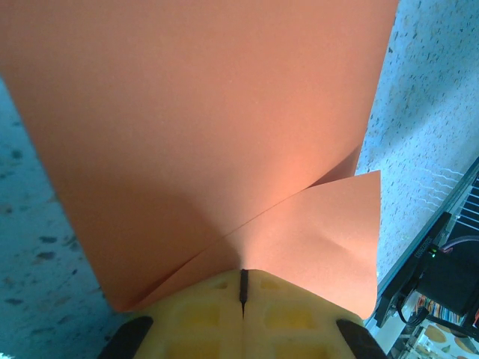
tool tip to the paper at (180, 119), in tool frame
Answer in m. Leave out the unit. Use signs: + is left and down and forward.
(0.012, -0.057, -0.012)
